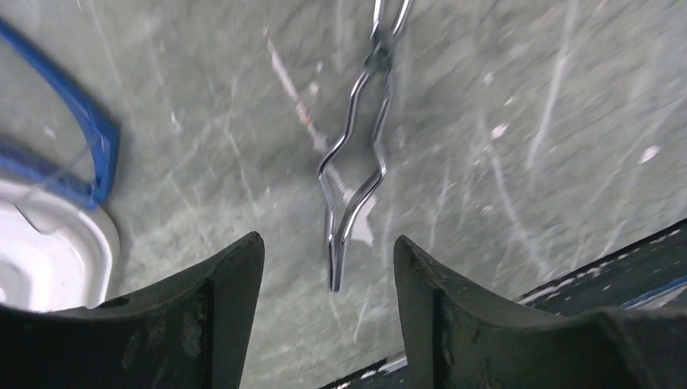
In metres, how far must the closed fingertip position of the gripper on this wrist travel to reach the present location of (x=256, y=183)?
0.04

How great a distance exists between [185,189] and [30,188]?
0.184 ft

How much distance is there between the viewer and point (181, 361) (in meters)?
0.07

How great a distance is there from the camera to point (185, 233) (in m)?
0.17

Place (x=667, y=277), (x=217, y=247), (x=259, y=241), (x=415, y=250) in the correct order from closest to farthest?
(x=415, y=250) < (x=259, y=241) < (x=217, y=247) < (x=667, y=277)

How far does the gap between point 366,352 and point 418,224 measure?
10.8 cm

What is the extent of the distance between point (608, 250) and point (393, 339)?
16.3cm

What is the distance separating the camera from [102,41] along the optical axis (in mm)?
125

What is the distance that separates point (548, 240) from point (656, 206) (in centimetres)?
7.8

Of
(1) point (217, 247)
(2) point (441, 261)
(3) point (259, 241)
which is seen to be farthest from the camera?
(2) point (441, 261)

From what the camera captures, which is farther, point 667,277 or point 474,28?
point 667,277

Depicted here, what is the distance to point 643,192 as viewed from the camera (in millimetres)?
221

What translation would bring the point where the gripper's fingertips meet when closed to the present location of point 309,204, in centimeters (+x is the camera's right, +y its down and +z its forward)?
(-1.0, -1.3, 2.7)

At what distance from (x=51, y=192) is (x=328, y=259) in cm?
12.9

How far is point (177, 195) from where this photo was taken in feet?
0.52

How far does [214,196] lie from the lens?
0.16 meters

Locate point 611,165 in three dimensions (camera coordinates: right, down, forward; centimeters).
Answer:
(15.8, -1.8, 20.4)

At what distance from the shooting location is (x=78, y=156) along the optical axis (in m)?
0.14

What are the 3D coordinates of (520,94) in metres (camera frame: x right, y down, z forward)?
(0.087, -0.050, 0.169)

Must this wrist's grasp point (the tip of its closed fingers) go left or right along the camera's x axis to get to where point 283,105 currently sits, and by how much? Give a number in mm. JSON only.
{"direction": "left", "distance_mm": 19}

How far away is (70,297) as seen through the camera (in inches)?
6.14

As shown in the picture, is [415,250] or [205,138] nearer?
[415,250]

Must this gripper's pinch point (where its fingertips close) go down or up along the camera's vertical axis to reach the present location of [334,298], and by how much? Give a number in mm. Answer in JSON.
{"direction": "down", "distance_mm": 44}

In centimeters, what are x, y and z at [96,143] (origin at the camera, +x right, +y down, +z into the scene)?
(-9.7, -2.1, 13.6)

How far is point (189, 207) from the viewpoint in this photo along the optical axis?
16.3cm

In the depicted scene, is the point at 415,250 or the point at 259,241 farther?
the point at 259,241

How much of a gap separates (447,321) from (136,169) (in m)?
0.14
